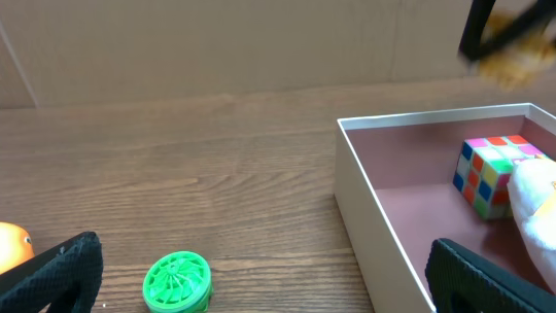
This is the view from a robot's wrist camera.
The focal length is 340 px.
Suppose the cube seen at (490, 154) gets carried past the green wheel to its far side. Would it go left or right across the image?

left

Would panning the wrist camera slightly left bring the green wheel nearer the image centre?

yes

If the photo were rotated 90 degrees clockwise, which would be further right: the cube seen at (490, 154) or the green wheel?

the cube

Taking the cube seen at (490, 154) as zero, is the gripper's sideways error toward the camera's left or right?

left

